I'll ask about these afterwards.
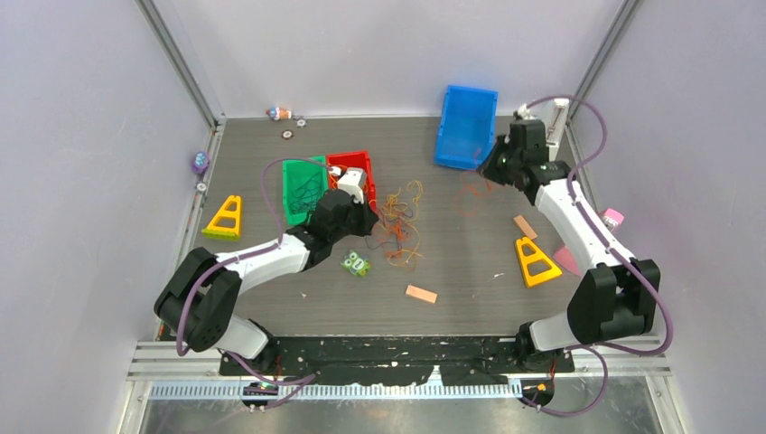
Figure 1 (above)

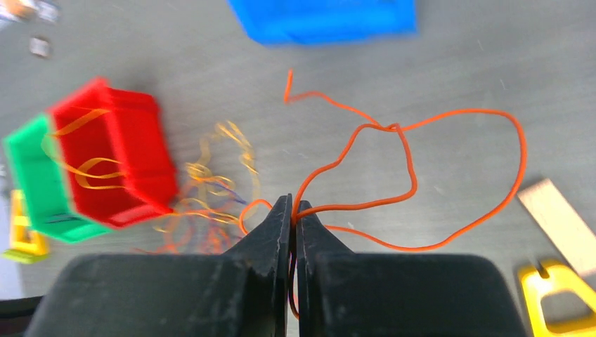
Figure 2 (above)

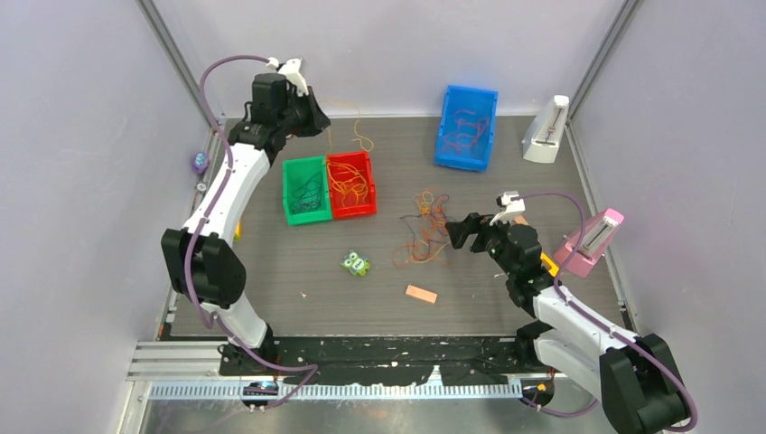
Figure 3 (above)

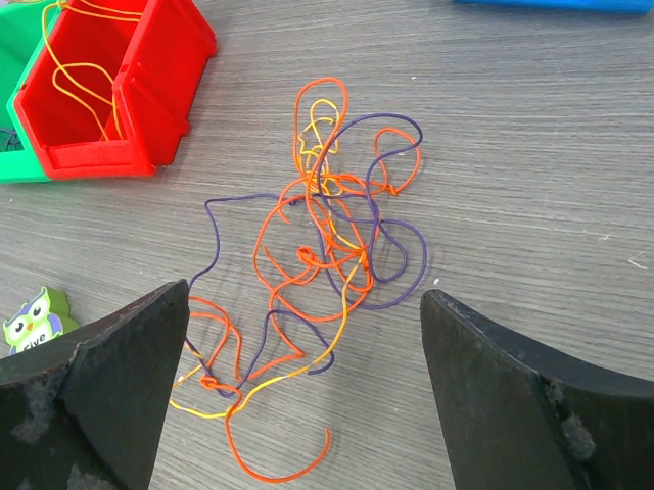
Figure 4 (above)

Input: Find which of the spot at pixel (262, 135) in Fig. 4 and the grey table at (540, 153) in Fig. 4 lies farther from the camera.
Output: spot at pixel (262, 135) in Fig. 4
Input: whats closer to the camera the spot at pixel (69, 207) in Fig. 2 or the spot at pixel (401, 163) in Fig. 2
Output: spot at pixel (401, 163) in Fig. 2
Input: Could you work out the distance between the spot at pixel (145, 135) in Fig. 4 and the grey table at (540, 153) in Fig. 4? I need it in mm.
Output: 275
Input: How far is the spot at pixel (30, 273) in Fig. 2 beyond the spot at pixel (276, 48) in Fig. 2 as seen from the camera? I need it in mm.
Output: 265
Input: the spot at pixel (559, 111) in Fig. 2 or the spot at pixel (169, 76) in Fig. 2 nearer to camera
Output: spot at pixel (559, 111) in Fig. 2
